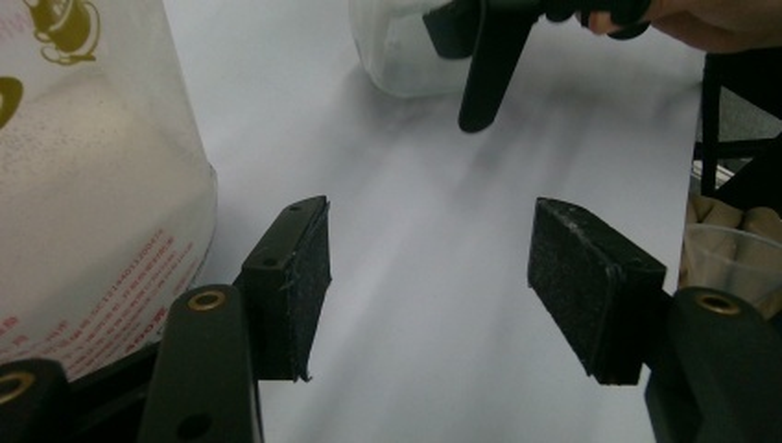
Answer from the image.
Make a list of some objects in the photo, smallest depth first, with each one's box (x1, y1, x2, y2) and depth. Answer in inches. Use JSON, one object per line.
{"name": "clear plastic container", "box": [0, 0, 216, 378], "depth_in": 3.6}
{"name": "clear plastic container", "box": [349, 0, 470, 98], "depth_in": 7.7}
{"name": "clear plastic cup", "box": [684, 223, 782, 317], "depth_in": 10.1}

